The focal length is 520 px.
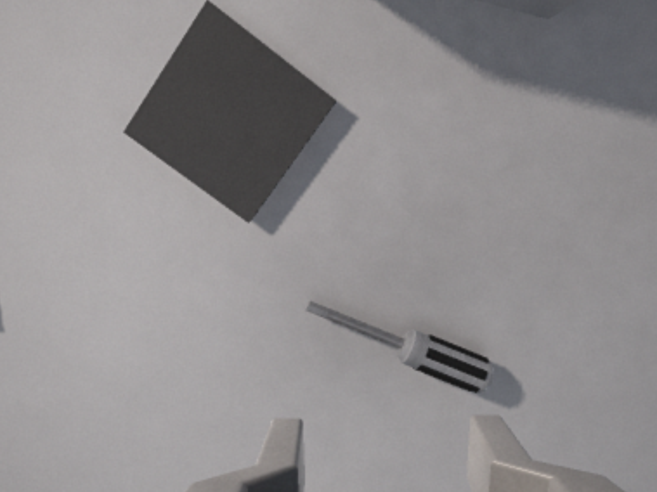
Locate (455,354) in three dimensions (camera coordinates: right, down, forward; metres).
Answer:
(0.059, 0.051, 0.238)

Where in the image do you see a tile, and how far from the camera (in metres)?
(229, 113), 0.229 metres

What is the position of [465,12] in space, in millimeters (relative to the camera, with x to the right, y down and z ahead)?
(59, -99, 227)

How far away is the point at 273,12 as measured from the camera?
9.02 inches

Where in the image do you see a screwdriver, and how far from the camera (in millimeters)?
[423,352], 236 millimeters

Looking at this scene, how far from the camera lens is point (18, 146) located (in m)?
0.242

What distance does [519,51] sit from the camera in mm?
228

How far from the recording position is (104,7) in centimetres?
23.1

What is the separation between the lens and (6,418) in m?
0.267

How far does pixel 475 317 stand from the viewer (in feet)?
0.820

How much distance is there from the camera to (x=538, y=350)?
25.2cm

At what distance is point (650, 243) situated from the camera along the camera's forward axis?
24.1cm
